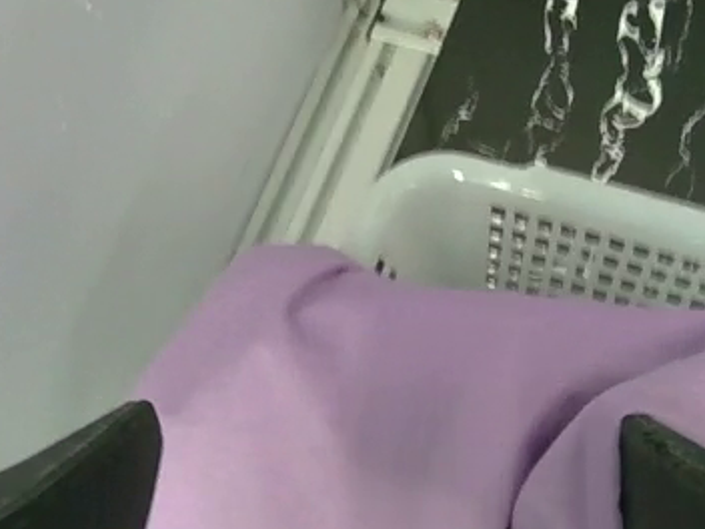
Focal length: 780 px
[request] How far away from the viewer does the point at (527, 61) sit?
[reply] 464 mm.
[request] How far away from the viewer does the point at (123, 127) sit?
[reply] 369 mm.
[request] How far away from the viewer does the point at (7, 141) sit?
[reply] 308 mm.
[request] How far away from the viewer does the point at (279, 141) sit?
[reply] 510 mm.
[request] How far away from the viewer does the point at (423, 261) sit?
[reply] 366 mm.
